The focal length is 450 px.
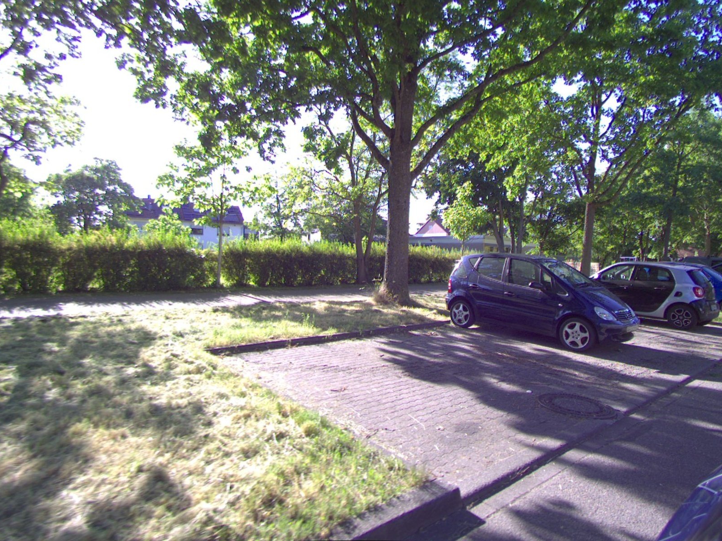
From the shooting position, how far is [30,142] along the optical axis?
11.8 m

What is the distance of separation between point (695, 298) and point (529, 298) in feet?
17.0

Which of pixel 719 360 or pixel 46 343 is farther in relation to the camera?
pixel 719 360

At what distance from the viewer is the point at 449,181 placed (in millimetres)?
29907

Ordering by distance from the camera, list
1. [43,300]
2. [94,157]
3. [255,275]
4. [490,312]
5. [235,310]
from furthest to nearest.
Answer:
[94,157], [255,275], [43,300], [235,310], [490,312]

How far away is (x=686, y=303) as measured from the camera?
423 inches

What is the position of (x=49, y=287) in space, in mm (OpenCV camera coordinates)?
(-9374, 501, 13327)

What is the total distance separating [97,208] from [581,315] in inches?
2245

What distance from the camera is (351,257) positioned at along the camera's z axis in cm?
2096

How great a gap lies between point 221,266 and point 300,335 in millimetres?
10701

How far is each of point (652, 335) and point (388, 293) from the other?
6.01 metres

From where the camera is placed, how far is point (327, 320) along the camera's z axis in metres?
9.23

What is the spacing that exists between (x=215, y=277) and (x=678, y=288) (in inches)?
567

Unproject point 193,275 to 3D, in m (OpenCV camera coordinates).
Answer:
(-5.97, 0.18, 15.84)

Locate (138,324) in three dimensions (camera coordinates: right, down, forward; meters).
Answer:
(-4.00, 0.94, 8.01)

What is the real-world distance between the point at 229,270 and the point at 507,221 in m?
25.7

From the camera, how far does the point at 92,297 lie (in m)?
12.6

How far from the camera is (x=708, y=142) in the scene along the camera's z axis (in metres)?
24.5

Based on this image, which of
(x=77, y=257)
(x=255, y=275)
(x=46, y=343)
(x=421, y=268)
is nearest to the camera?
(x=46, y=343)

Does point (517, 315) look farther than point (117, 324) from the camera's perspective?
Yes

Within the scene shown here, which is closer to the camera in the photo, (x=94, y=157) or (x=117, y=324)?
(x=117, y=324)

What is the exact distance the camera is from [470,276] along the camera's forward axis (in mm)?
9384

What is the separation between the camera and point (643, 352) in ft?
25.5
